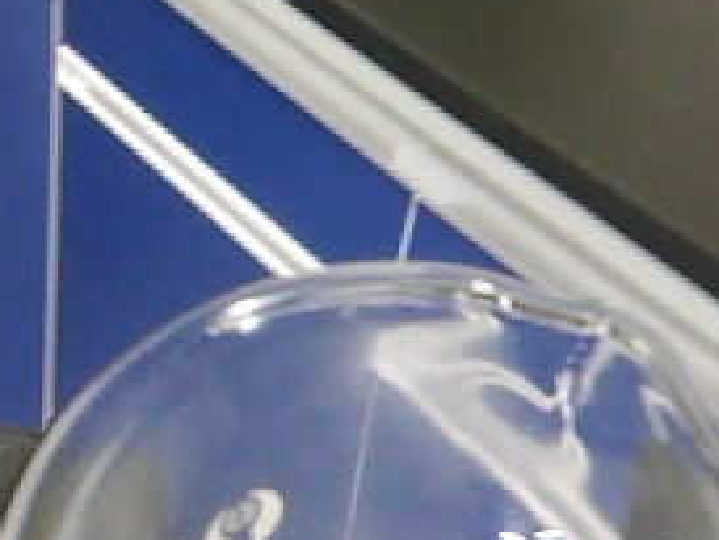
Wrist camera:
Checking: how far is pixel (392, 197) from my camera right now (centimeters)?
81.0 cm
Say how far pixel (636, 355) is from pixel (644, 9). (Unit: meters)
0.717 m
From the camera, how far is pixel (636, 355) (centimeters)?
11.1 cm
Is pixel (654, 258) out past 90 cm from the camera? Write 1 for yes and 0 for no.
0
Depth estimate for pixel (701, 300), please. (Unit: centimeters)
62.6 cm
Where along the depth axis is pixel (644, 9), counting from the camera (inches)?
31.2 in
